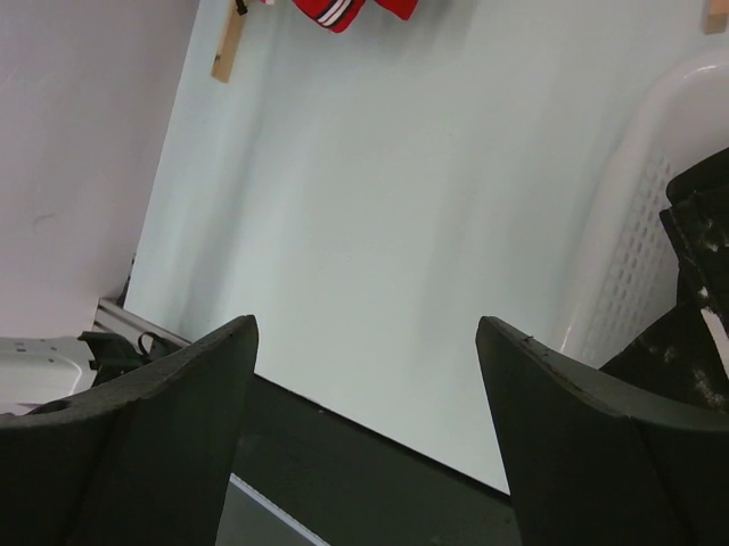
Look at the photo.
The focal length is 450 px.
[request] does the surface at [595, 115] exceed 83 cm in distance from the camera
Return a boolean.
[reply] false
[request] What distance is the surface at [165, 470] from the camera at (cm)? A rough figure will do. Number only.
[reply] 8
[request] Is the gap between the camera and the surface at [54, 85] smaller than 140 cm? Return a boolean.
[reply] true
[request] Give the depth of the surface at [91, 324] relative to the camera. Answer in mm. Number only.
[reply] 793
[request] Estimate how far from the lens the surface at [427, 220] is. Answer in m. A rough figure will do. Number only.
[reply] 0.44
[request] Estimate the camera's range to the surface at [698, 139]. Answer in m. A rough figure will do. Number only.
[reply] 0.26
